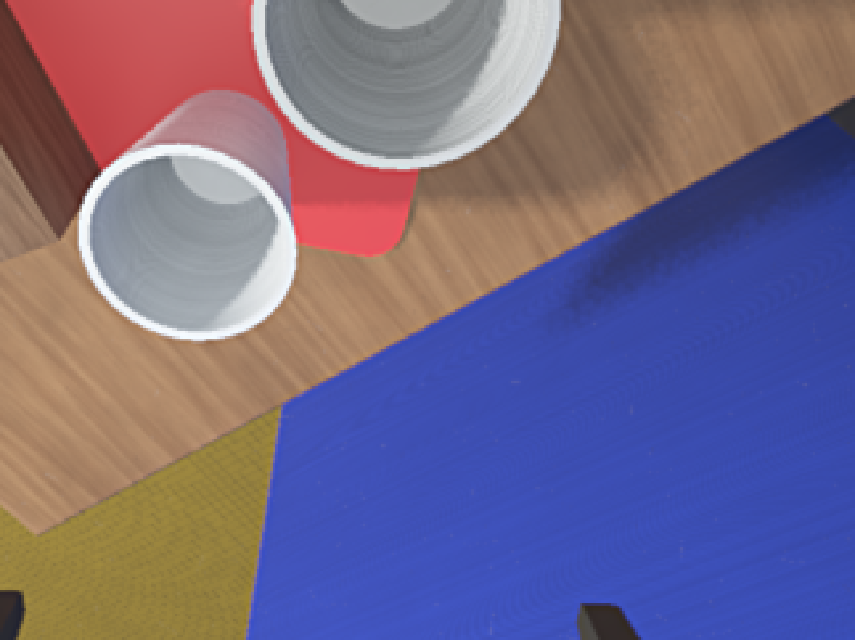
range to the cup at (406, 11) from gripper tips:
23.9 cm
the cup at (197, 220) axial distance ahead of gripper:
22.8 cm
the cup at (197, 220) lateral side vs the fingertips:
Left
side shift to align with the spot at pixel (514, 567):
12.0 cm to the right
